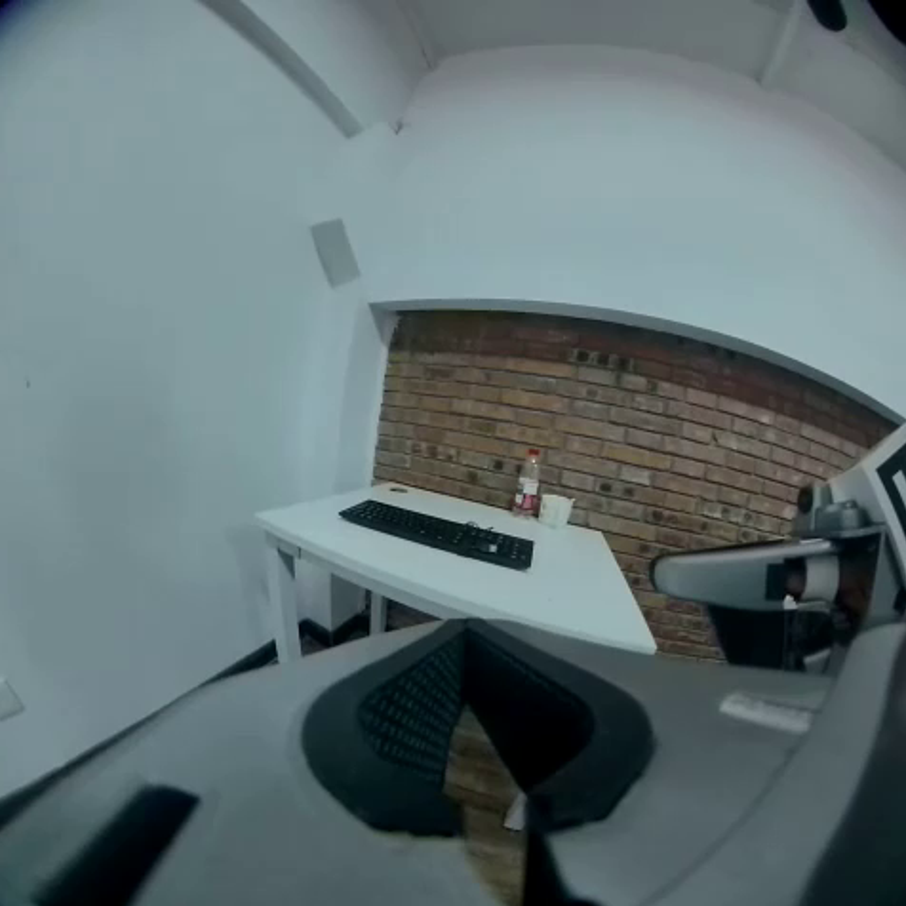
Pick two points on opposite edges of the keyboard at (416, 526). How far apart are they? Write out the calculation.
Physical span: about 43.6 cm
Endpoints: (344, 509), (531, 555)
Span in the image = sqrt((531 - 344)^2 + (555 - 509)^2) = 193 px
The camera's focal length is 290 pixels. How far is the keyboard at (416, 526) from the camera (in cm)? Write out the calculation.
Distance = focal length * physical span / span in the image = 290 * 43.6 / 193 = 65.5 cm
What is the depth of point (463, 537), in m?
0.60
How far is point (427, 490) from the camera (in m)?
1.09
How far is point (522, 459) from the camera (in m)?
0.96
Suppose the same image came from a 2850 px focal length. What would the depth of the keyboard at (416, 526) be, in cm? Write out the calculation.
Distance = focal length * physical span / span in the image = 2850 * 43.6 / 193 = 643.8 cm
